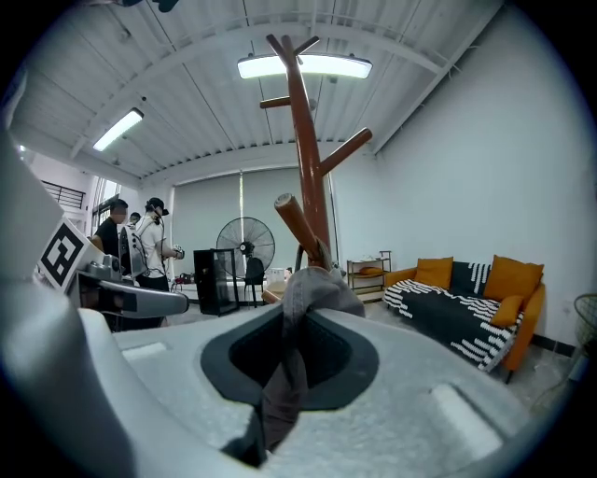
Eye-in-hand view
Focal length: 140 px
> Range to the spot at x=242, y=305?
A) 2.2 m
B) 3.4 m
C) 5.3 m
A) 2.2 m
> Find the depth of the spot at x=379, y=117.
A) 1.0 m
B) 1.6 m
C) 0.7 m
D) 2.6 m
B) 1.6 m
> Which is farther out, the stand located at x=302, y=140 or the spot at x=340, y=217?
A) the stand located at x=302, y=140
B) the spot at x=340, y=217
B) the spot at x=340, y=217
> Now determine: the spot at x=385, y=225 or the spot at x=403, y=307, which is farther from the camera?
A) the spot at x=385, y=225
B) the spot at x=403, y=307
A) the spot at x=385, y=225
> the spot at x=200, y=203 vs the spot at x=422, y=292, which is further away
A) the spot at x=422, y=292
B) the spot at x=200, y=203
B) the spot at x=200, y=203
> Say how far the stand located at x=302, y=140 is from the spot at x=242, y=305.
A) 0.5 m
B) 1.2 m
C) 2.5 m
C) 2.5 m
